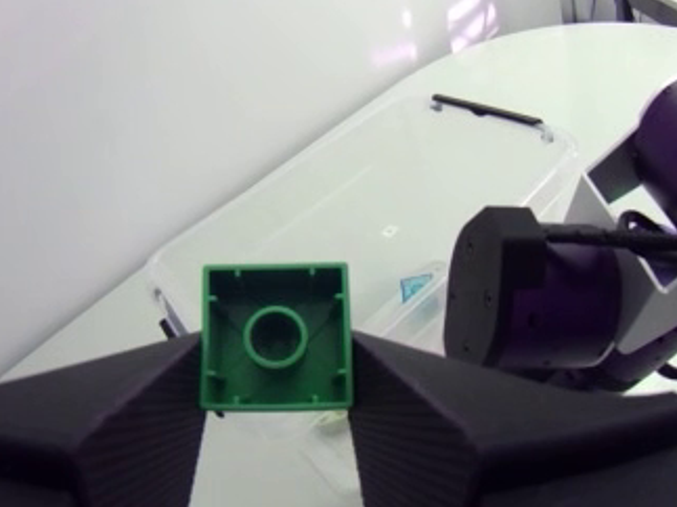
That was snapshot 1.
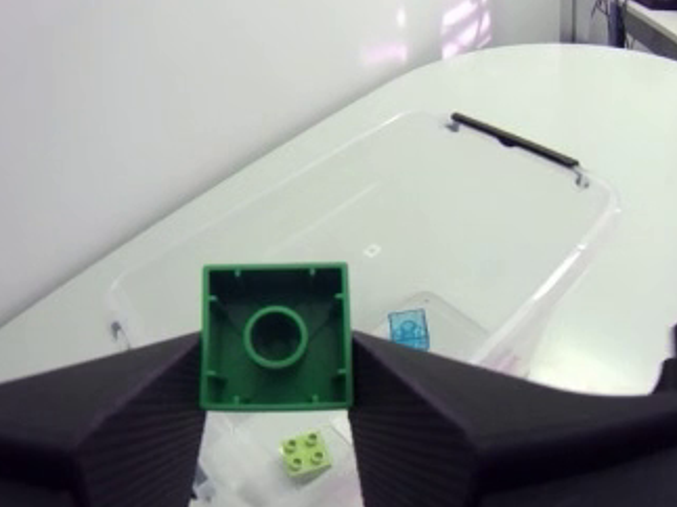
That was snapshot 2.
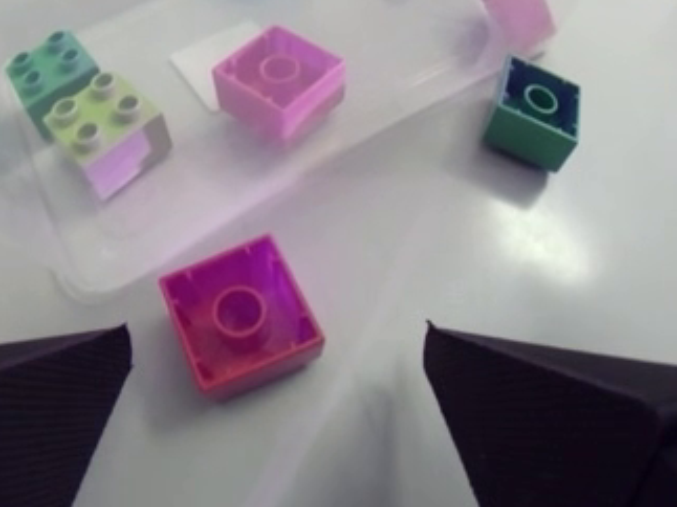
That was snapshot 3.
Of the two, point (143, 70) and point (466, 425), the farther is point (143, 70).
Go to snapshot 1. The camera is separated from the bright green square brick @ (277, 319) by 4.1 in.
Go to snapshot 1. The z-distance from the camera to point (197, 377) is 3.7 in.
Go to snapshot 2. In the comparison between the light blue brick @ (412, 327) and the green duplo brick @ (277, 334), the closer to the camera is the green duplo brick.
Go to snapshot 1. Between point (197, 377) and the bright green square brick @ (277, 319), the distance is 0.9 in.
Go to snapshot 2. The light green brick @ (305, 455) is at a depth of 13.0 in.
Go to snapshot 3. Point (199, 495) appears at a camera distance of 4.4 in.
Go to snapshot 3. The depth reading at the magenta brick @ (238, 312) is 4.6 in.
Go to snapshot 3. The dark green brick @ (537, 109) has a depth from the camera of 5.9 in.
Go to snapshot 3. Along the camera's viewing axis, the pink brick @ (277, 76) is 5.7 in out.
